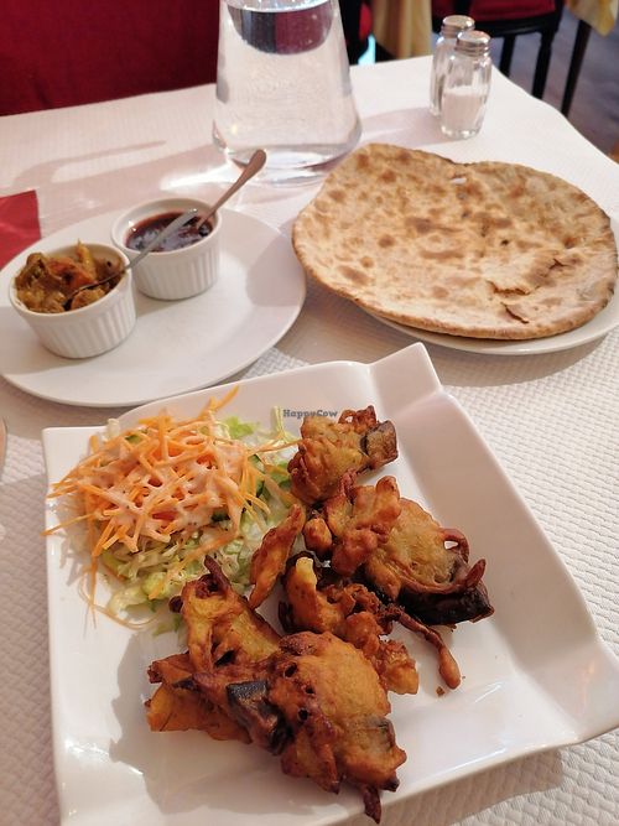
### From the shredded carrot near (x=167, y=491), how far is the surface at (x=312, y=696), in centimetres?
They're about 13 cm apart.

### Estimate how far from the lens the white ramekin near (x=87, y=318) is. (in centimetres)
Approximately 53 cm.

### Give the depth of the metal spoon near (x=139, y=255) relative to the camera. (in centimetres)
56 cm from the camera.

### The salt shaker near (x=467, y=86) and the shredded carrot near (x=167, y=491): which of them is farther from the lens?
The more distant is the salt shaker.

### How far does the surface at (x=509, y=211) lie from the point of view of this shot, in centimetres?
It's roughly 64 cm from the lens.

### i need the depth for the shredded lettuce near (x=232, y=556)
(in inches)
Estimated at 18 in.

